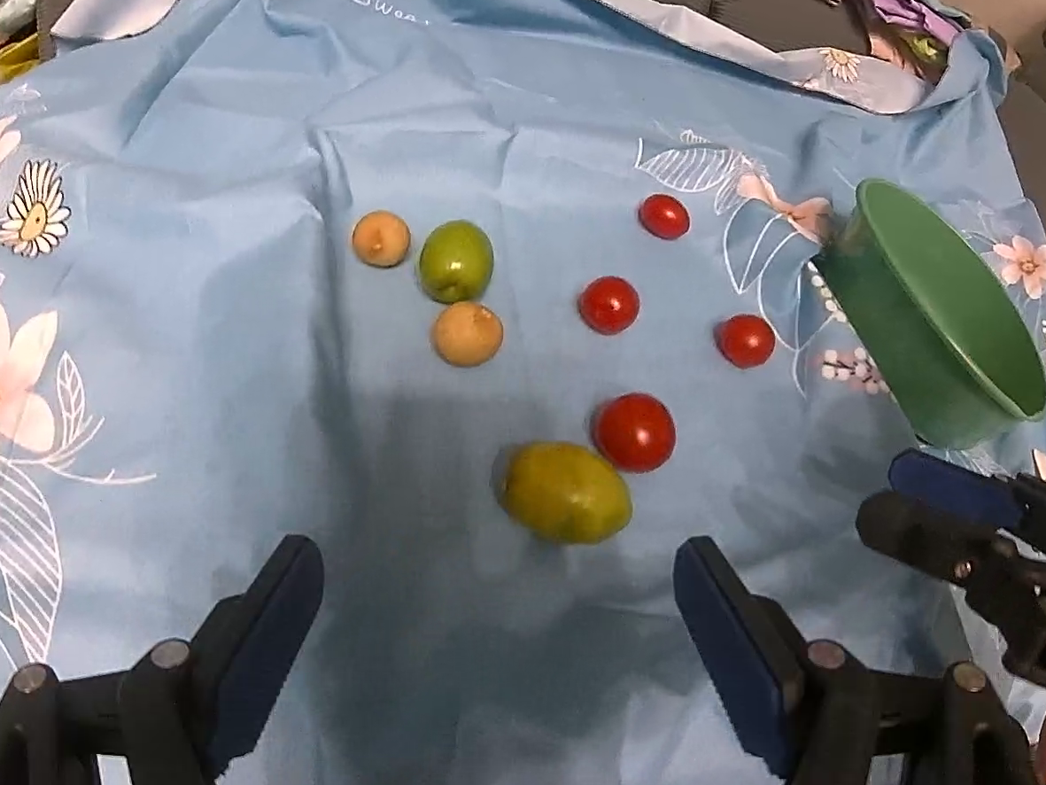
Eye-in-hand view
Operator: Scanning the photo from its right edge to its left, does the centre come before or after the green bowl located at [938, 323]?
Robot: after
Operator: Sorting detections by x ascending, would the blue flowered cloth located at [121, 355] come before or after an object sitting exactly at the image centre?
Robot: before
